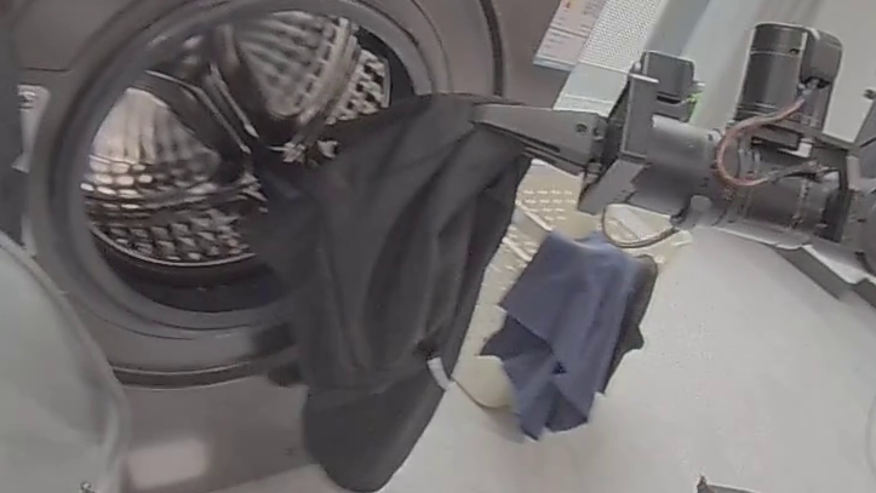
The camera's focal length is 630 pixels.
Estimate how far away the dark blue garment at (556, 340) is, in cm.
90.7
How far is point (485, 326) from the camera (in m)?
0.980
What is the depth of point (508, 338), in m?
0.902
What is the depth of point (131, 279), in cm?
51.2
